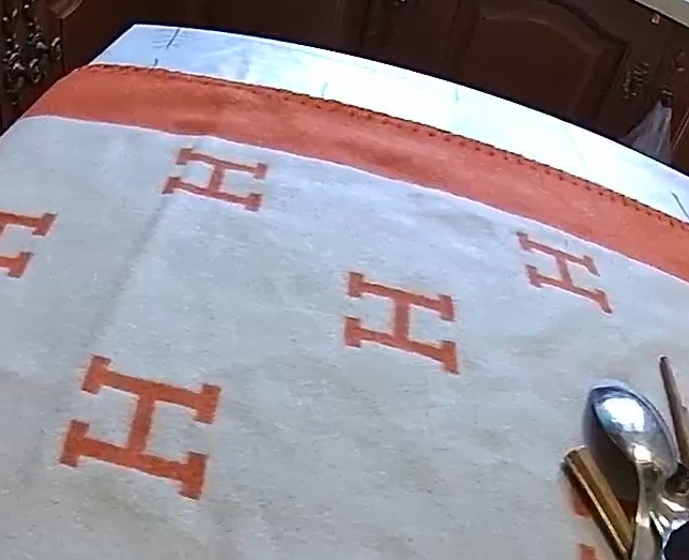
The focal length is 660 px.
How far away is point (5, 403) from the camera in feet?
0.630

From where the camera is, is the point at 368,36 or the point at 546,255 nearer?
the point at 546,255

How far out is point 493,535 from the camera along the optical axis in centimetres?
19.7

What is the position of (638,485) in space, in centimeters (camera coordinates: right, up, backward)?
(11.3, -6.9, -22.1)

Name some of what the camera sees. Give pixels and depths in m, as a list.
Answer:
- orange-and-white H-patterned cloth (203, 343): 0.230 m

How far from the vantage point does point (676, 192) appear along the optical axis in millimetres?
474

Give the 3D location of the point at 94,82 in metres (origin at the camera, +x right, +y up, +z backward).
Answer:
(-0.145, 0.129, -0.375)

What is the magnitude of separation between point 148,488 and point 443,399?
0.111 m

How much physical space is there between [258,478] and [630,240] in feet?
0.928

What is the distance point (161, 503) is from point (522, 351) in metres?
0.161

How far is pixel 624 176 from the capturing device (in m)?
0.460

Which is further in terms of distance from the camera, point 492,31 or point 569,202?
point 492,31

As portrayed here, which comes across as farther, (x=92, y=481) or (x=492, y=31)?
(x=492, y=31)

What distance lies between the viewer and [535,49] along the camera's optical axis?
2.971 feet

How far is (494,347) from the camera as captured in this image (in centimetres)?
26.5

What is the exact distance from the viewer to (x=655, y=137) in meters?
0.934

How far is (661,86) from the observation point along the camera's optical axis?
2.965 ft

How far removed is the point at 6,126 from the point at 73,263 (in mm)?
366
